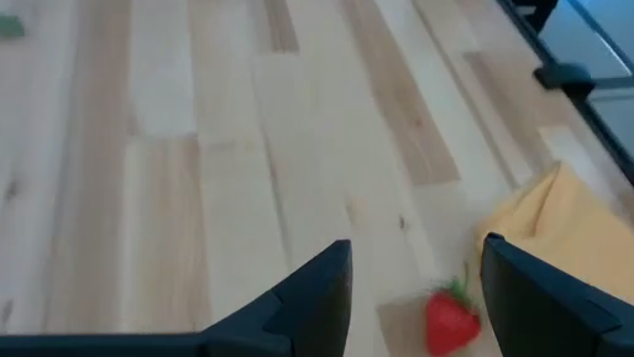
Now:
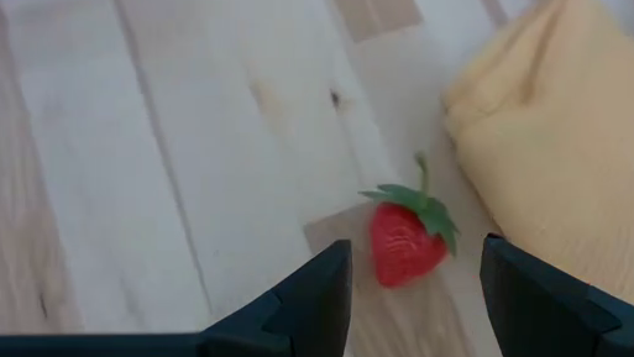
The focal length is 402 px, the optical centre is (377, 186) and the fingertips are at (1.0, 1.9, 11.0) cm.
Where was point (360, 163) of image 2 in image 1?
[417, 266]
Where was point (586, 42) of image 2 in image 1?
[571, 203]
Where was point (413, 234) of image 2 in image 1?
[456, 316]
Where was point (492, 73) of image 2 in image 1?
[509, 216]
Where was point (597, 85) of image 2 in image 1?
[580, 231]
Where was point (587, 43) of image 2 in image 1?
[572, 204]
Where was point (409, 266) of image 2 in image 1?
[452, 340]
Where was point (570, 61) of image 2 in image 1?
[561, 213]
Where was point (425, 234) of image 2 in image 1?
[465, 316]
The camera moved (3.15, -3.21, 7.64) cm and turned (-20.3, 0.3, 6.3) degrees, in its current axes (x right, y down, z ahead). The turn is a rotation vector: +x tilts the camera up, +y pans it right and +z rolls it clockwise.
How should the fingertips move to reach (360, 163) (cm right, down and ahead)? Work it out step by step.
In image 1: (417, 266)
Lens distortion: small
Without the rotation = (417, 266) rotated by (20.3, -0.3, -6.3) degrees = (415, 118)
Disparity in x = 415 − 360 = 55 px
Pixels from centre = 415 − 377 = 38 px
Depth = (focal length × move right − pixels from centre × move ahead) ÷ disparity = (402 × 3.15 − 38 × 7.64) ÷ 55 = (1266.3 − 290.32) ÷ 55 = 975.98 ÷ 55 = 17.7 cm
Right of the camera = (x − centre x) × depth ÷ focal length = (360 − 377) × 17.7 ÷ 402 = -0.7 cm
Down from the camera = (y − centre y) × depth ÷ focal length = (163 − 186) × 17.7 ÷ 402 = -1.0 cm
Offset = (right, down, depth) − fingertips = (-0.7, -1.0, 17.7) − (1.0, 1.9, 11.0) = (-1.7, -2.9, 6.7) cm
Would closing now pinch that exact spot? no
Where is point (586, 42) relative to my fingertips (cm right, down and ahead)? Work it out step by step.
In image 1: (571, 203)
Lens distortion: small, but the shift is too small to rely on once the turn is undone
Depth ≈ 17.5 cm
Right of the camera = (x − centre x) × depth ÷ focal length = (586 − 377) × 17.5 ÷ 402 = 9.1 cm
Down from the camera = (y − centre y) × depth ÷ focal length = (42 − 186) × 17.5 ÷ 402 = -6.3 cm
Offset = (right, down, depth) − fingertips = (9.1, -6.3, 17.5) − (1.0, 1.9, 11.0) = (8.1, -8.2, 6.5) cm
Would closing now pinch that exact spot? no
